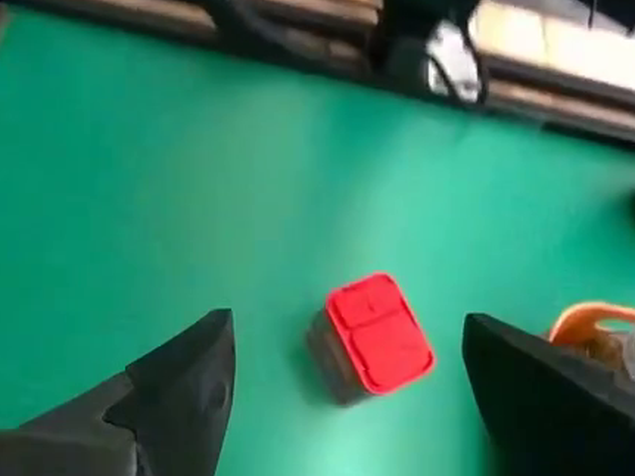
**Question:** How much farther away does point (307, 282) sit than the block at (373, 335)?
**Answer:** With the block at (373, 335) set to zero depth, point (307, 282) sits at 10.1 cm.

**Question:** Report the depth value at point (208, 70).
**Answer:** The distance between the lens and point (208, 70) is 45.7 cm.

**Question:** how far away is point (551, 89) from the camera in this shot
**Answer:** As far as I can tell, point (551, 89) is 52.7 cm from the camera.

